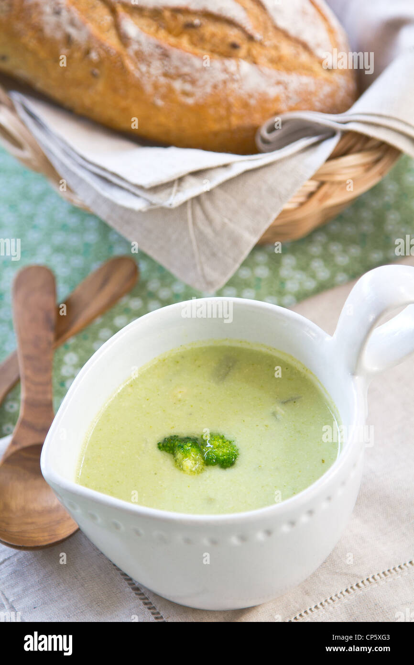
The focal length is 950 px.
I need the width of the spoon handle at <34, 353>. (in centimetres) Roughly 1.8 centimetres.
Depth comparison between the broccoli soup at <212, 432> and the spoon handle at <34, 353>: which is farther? The spoon handle.
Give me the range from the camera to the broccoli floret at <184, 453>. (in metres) Roughly 0.381 metres.
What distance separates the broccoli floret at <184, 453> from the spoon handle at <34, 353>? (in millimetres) Roughly 152 millimetres.
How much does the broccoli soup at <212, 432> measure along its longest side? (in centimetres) Roughly 10.5 centimetres.
